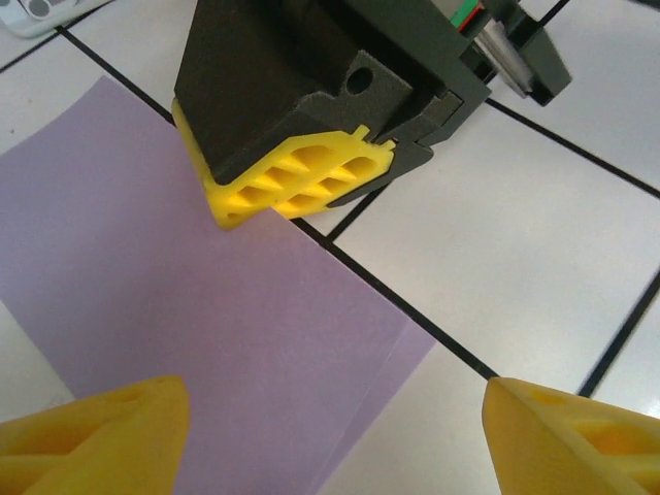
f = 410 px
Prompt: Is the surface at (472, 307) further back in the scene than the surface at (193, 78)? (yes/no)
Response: yes

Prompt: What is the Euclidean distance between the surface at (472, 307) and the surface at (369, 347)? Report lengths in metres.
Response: Around 0.039 meters, point to point.

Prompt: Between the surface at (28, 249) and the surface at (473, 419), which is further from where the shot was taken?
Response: The surface at (28, 249).

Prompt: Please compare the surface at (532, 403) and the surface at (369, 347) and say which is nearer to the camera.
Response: It's the surface at (532, 403).

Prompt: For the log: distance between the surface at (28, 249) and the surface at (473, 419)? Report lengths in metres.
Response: roughly 0.185 meters

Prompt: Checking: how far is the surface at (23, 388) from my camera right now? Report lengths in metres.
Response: About 0.145 meters.

